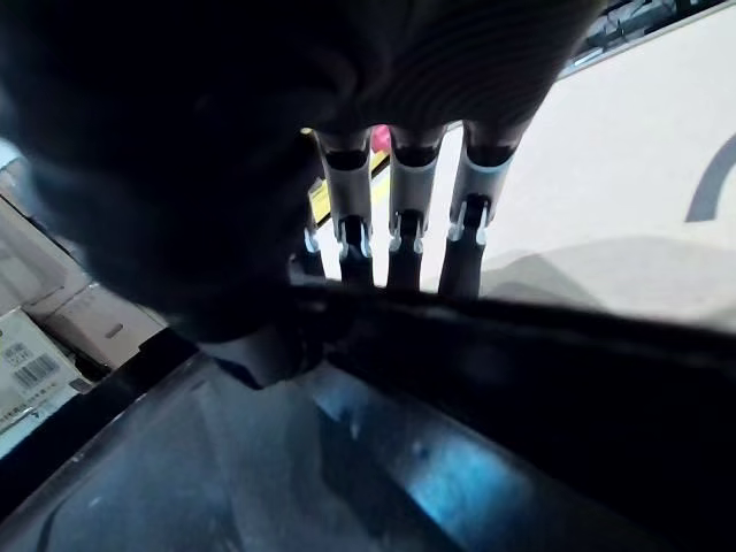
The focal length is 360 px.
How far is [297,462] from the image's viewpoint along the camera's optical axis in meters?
0.10

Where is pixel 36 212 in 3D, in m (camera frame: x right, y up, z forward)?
(-0.053, 0.014, 0.061)

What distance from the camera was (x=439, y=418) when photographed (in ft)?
0.29

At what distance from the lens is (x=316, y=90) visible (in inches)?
2.35

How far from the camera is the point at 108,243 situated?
2.49 inches

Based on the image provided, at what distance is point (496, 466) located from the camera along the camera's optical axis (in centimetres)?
7.5

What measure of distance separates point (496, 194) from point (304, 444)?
10.4cm

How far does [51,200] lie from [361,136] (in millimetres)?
74

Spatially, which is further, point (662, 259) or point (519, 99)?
point (662, 259)

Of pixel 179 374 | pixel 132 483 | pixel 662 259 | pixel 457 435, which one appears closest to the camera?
pixel 457 435

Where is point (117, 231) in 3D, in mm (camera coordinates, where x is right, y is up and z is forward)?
(-39, 11, 61)

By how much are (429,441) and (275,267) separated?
5.4 centimetres

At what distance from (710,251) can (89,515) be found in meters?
0.24

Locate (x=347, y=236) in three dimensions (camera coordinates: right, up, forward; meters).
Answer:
(-0.001, 0.022, 0.135)

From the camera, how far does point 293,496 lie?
0.317 ft

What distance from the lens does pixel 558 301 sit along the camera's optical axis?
120 millimetres

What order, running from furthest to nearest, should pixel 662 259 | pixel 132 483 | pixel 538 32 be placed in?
pixel 132 483, pixel 662 259, pixel 538 32

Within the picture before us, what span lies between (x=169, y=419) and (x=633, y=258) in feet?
0.65

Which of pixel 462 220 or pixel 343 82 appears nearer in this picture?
pixel 343 82

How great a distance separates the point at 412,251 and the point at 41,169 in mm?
113

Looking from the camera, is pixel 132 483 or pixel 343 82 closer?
pixel 343 82

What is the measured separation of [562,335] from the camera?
64 mm

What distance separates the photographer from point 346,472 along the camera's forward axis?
0.09 m
